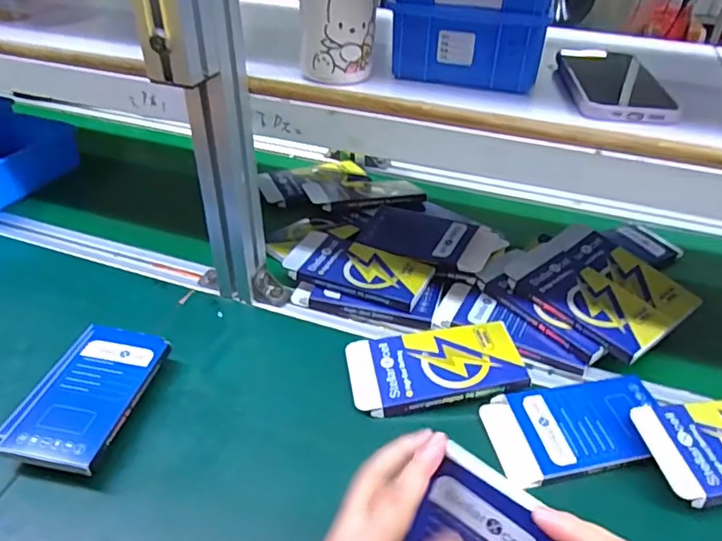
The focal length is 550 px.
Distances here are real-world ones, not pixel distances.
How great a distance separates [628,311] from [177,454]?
1.435 ft

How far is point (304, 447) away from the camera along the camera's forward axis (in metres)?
0.462

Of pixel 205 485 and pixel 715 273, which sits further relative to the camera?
pixel 715 273

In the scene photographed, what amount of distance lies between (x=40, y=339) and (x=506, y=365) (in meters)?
0.452

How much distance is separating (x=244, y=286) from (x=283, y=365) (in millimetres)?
108

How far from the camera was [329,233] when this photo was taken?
0.677 metres

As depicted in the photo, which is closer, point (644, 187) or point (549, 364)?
point (549, 364)

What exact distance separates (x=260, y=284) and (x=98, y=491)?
9.70 inches

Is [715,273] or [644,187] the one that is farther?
[644,187]

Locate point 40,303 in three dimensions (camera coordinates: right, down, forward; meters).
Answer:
(-0.337, 0.035, 0.582)

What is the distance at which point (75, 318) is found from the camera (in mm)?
572

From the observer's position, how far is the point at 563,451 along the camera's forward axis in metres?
0.448

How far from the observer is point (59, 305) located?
582 millimetres

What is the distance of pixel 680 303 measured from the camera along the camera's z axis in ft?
1.836

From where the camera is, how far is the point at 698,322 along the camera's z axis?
2.489ft

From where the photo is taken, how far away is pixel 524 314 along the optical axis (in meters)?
0.567

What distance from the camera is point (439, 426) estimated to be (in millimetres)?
479

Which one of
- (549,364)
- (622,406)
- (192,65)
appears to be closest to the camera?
(192,65)

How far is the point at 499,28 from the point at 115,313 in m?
0.461

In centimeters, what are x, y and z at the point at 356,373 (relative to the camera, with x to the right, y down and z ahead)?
(-0.4, 9.4, 50.8)

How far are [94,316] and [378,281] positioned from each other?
299 millimetres

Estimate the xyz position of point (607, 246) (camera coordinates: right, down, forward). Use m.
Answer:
(0.275, -0.026, 0.619)

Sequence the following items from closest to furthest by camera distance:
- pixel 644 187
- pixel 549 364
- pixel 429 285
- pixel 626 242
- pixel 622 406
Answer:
pixel 622 406, pixel 549 364, pixel 429 285, pixel 626 242, pixel 644 187
